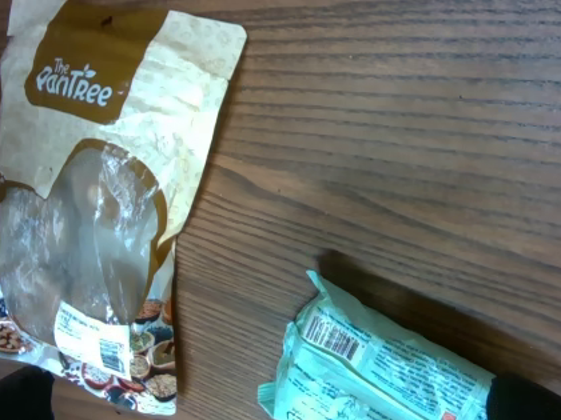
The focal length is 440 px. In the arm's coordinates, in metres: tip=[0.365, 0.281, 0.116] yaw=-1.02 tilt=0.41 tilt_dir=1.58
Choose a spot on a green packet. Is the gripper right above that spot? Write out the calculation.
Green packet: pixel (371, 392)
Where the gripper would land: (372, 254)
Offset right in the image ≈ 0.007 m
Offset up in the image ≈ -0.059 m
Image right, in the arm's axes = (cos(yaw), sin(yaw)) = (cos(-1.02), sin(-1.02)) = (0.523, -0.852)
Image up, in the arm's axes = (-sin(yaw), cos(yaw)) = (0.852, 0.523)
Move = offset right · image right + offset up · image up = 0.007 · (0.523, -0.852) + (-0.059) · (0.852, 0.523) = (-0.047, -0.037) m
New position = tip + move = (0.365, 0.281) + (-0.047, -0.037) = (0.318, 0.244) m
Distance to move = √((-0.047)² + (-0.037)²) = 0.060 m
Lined up (within 0.02 m)? 0.060 ≥ 0.02, so no
